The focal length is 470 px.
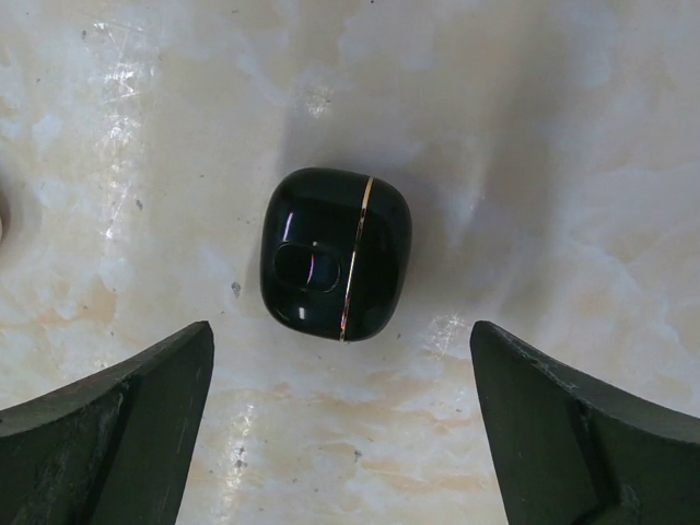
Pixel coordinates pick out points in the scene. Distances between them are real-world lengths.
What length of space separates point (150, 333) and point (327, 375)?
0.233 feet

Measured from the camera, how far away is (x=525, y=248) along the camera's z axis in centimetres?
15.1

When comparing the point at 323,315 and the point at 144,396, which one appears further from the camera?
the point at 323,315

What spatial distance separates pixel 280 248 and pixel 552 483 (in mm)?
89

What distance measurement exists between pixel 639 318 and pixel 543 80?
0.084m

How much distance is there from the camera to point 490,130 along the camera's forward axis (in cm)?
14.0

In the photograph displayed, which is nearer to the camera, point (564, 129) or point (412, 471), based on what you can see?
point (564, 129)

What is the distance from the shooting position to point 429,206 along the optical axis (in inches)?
5.92

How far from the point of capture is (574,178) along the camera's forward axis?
0.141 metres

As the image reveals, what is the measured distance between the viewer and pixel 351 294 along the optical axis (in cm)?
13.7

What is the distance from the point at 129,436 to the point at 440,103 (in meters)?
0.116

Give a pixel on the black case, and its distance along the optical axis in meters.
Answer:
(336, 255), 0.134 meters

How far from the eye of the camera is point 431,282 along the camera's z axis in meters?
0.160

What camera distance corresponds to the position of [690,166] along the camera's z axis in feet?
0.443

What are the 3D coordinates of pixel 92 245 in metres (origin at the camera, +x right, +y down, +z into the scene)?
(-0.094, -0.006, 0.174)

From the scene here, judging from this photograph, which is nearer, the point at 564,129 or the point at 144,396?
the point at 144,396

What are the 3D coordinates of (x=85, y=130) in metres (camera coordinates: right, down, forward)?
(-0.088, -0.044, 0.158)

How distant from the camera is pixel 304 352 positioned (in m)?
0.177
